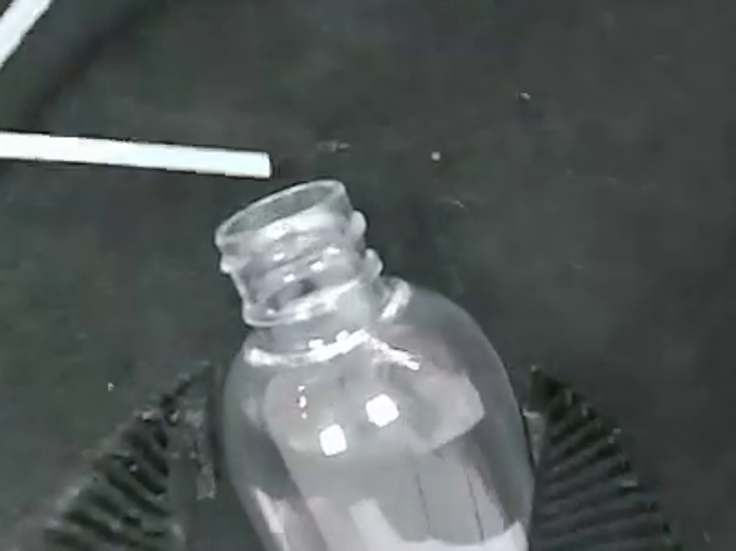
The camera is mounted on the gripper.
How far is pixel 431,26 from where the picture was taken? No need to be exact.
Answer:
13 centimetres
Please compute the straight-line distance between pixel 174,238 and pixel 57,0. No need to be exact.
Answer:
4 centimetres
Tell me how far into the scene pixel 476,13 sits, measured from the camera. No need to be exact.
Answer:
13 centimetres
